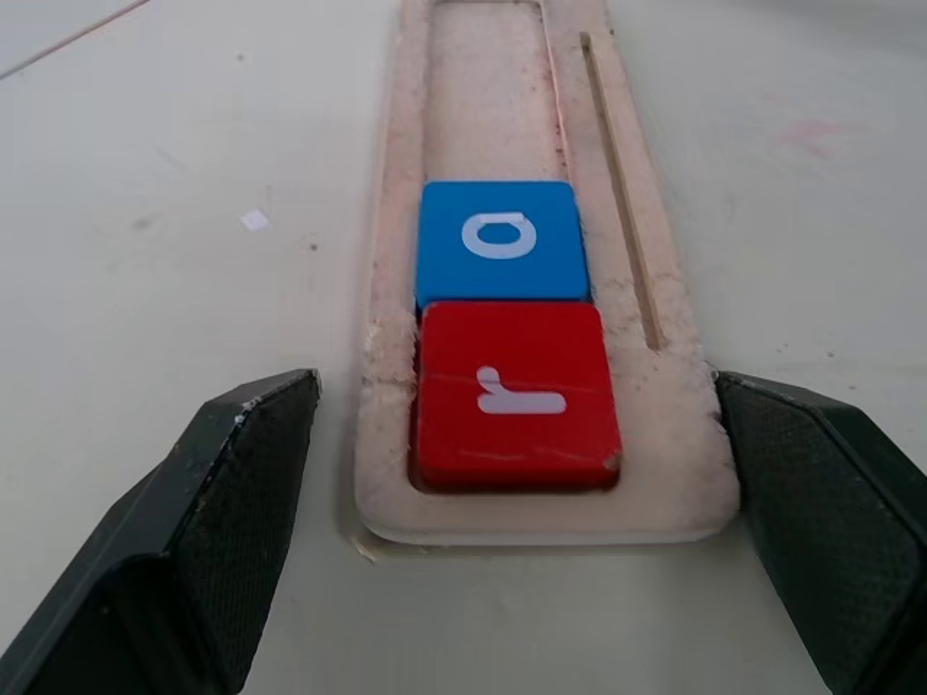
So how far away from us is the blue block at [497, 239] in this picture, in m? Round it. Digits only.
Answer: 0.10
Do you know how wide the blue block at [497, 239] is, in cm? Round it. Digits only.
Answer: 3
